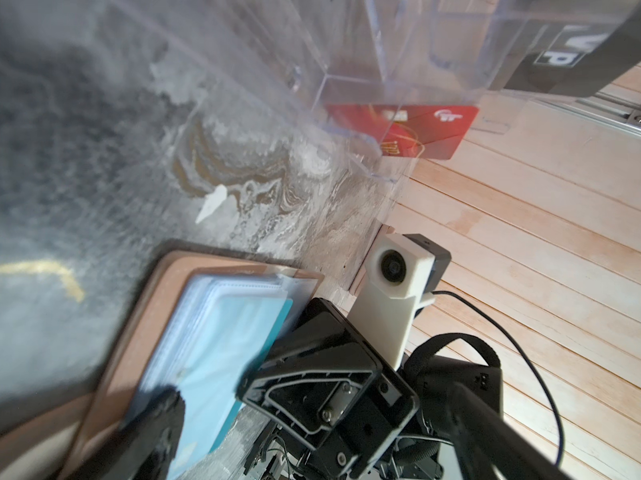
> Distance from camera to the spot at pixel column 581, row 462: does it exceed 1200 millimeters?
no
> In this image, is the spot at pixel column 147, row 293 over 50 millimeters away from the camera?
yes
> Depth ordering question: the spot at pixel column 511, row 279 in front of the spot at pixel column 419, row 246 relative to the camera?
no
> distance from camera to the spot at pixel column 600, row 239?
Approximately 615 millimeters.
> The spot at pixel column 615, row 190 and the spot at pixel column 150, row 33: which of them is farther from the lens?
The spot at pixel column 615, row 190.
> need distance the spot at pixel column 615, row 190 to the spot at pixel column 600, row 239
99 millimeters
